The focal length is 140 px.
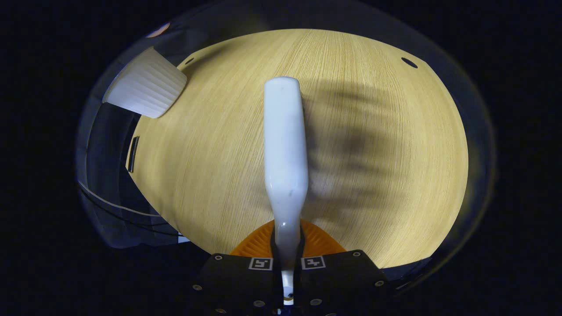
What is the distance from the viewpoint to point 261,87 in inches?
7.38

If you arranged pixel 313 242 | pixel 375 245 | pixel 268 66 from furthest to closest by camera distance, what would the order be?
1. pixel 268 66
2. pixel 375 245
3. pixel 313 242

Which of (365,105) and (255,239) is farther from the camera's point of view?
(365,105)

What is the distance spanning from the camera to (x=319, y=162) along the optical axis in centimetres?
16.2

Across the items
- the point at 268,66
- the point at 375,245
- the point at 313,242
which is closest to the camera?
the point at 313,242

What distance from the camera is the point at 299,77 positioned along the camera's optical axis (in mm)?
172

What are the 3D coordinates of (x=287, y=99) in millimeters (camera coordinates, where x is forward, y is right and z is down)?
(99, 8, -63)

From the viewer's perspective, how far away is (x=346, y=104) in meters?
0.16

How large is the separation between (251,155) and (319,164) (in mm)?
87

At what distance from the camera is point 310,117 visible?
6.54 inches

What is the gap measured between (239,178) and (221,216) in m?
0.07

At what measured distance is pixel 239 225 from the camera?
0.19 metres

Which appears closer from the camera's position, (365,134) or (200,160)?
(365,134)

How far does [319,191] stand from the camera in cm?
16.1

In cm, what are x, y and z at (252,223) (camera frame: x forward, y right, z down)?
(18.2, -3.4, 7.9)

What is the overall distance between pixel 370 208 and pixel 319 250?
0.341 feet

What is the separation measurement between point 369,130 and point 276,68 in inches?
7.16

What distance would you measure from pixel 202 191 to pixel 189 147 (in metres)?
0.09

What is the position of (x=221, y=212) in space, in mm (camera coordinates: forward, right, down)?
(198, -85, 69)

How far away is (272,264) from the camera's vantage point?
66 millimetres

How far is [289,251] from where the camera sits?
0.09 m

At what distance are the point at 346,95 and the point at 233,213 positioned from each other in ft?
0.80

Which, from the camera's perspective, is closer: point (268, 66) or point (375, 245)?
point (375, 245)
